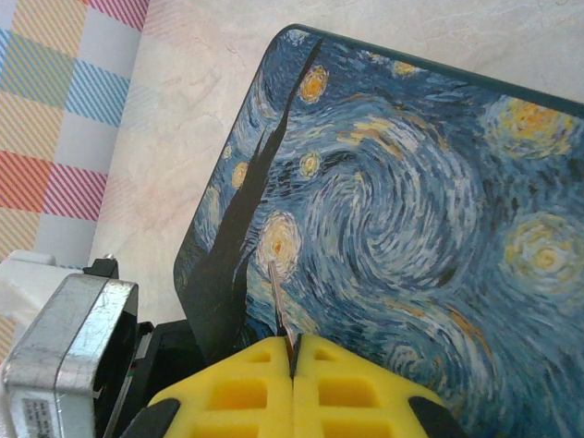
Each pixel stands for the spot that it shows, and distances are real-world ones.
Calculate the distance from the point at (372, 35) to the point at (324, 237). roughly 15.5 centimeters
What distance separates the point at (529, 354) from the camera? roughly 6.4 centimeters
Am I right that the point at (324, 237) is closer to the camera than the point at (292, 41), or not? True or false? true
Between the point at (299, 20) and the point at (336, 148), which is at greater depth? the point at (299, 20)
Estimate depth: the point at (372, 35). roughly 20.8 centimeters
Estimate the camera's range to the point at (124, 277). roughly 45.6 centimeters
